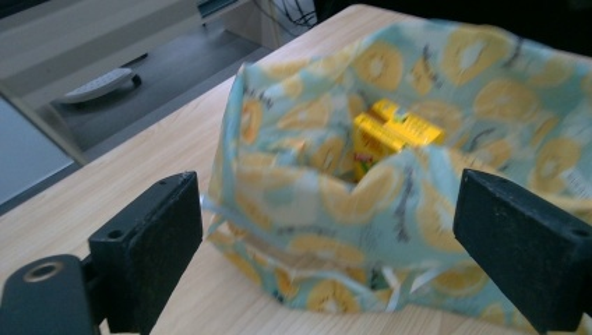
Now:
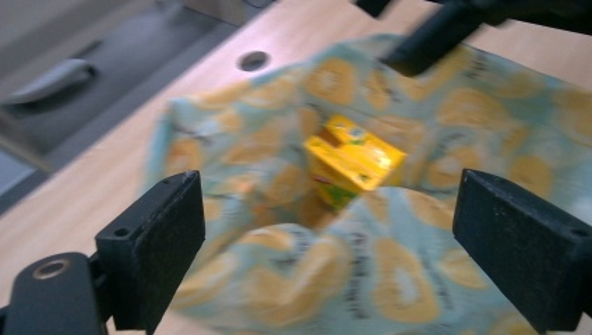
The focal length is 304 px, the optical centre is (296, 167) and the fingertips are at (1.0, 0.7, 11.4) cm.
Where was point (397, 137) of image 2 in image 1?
[436, 121]
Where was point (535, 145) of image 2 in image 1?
[565, 130]
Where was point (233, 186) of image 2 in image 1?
[288, 144]
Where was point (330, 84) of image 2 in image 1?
[378, 69]
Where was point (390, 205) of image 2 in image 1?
[431, 159]
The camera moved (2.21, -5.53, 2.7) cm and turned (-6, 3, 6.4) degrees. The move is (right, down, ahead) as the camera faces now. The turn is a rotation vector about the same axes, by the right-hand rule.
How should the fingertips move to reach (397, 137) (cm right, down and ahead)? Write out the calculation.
In image 1: (436, 121)
Lens distortion: small
Without the rotation = (436, 121) rotated by (6, -3, -6.4) degrees = (413, 75)
Disparity in y = 75 - 137 = -62 px
Pixels from centre = 75 - 167 = -92 px
Depth = (focal length * move down - pixels from centre * move ahead) / disparity = (304 * (-5.53) - (-92) * 2.7) / (-62) = (-1681.12 - (-248.4)) / (-62) = -1432.72 / (-62) = 23.1 cm
Right of the camera = (x - centre x) * depth / focal length = (397 - 296) * 23.1 / 304 = 7.7 cm
Down from the camera = (y - centre y) * depth / focal length = (137 - 167) * 23.1 / 304 = -2.3 cm
From the fingertips = (right, down, depth) - fingertips = (7.7, -2.3, 23.1) - (1.0, 0.7, 11.4) = (6.7, -3.0, 11.7) cm
Between the fingers? no
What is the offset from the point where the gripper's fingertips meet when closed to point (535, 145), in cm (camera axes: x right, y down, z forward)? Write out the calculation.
In image 1: (565, 130)
Lens distortion: small
Without the rotation = (565, 130) rotated by (6, -3, -6.4) degrees = (536, 71)
Disparity in y = 71 - 145 = -74 px
Pixels from centre = 71 - 167 = -96 px
Depth = (focal length * move down - pixels from centre * move ahead) / disparity = (304 * (-5.53) - (-96) * 2.7) / (-74) = (-1681.12 - (-259.2)) / (-74) = -1421.92 / (-74) = 19.2 cm
Right of the camera ≈ 15.3 cm
Down from the camera ≈ -1.4 cm
From the fingertips = (right, down, depth) - fingertips = (15.3, -1.4, 19.2) - (1.0, 0.7, 11.4) = (14.3, -2.1, 7.8) cm
Between the fingers? no
